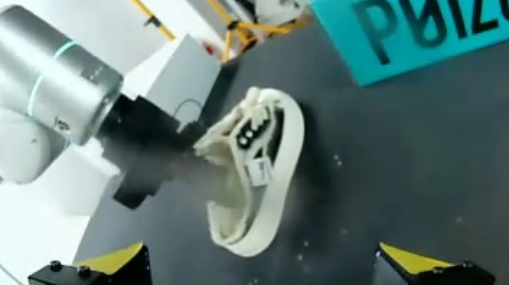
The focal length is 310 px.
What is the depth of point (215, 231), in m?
0.36
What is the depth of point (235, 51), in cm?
245.2
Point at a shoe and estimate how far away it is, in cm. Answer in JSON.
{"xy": [257, 141], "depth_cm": 38.7}
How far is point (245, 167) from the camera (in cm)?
36.8
